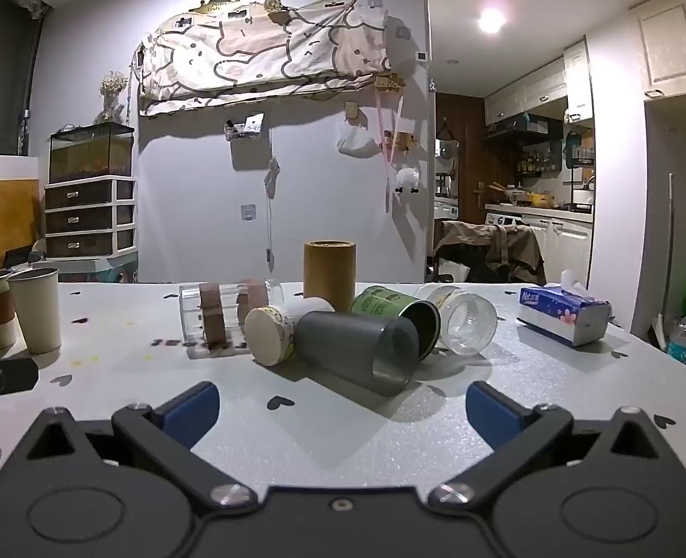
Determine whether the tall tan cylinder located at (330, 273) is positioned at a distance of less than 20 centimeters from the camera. No.
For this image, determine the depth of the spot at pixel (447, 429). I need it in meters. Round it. It's 0.29 meters away.
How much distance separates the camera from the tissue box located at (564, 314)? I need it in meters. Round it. Estimated at 0.46 meters.
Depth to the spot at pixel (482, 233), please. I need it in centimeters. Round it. 139 centimeters from the camera.
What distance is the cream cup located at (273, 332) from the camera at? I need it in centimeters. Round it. About 40 centimeters.
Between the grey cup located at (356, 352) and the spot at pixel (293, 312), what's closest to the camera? Looks like the grey cup located at (356, 352).
